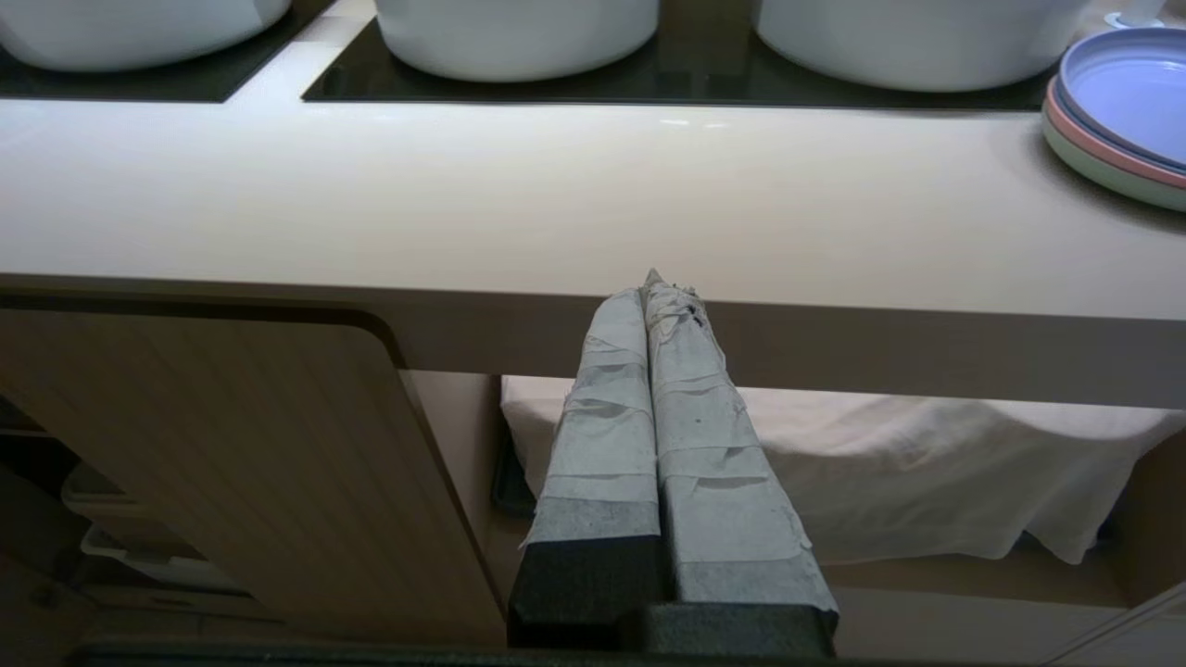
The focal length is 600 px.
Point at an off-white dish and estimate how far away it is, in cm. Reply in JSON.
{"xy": [471, 40], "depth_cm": 56.4}
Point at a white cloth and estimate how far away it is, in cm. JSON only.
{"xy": [915, 475], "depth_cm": 66.2}
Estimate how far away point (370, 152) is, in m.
0.52
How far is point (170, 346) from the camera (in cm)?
46.7
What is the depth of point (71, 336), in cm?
47.0
